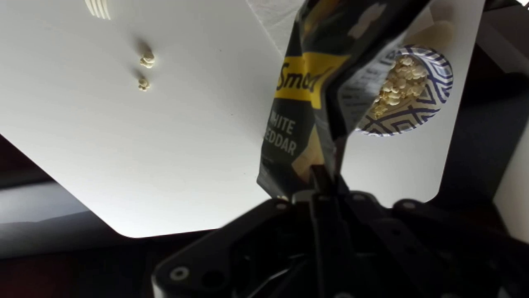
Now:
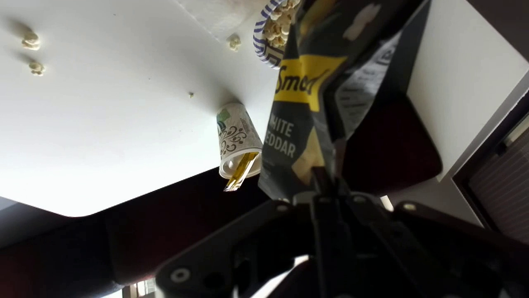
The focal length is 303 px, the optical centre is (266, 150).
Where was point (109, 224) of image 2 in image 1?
[149, 257]
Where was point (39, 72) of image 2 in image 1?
[144, 87]
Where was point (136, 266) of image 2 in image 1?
out of view
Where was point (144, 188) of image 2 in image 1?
[194, 223]
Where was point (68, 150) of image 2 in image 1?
[141, 166]
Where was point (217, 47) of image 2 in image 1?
hidden
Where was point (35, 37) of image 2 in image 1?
[152, 57]
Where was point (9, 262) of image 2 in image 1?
[55, 267]
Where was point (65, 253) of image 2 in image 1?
[102, 273]
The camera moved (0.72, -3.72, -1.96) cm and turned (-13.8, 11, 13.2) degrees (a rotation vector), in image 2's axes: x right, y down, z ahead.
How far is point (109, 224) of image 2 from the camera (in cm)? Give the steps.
Match in image 1: (149, 257)
Lens distortion: small
Corrected for the turn = (149, 257) rotated by (13.8, -11, -13.2) degrees = (108, 217)
Disparity in y = 217 - 224 = -7 px, too small to triangulate
Depth by eye ≈ 128.7 cm
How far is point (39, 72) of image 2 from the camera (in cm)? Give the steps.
Match in image 1: (144, 87)
Lens distortion: small
Corrected for the turn = (144, 87) rotated by (13.8, -11, -13.2) degrees = (33, 38)
Disparity in y = 38 - 72 = -34 px
Pixels from centre = 38 - 150 = -112 px
Depth = (focal length · move down - pixels from centre · move ahead) / disparity = (303 · (-3.72) - (-112) · (-1.96)) / (-34) = (-1127.16 - 219.52) / (-34) = -1346.68 / (-34) = 39.6 cm
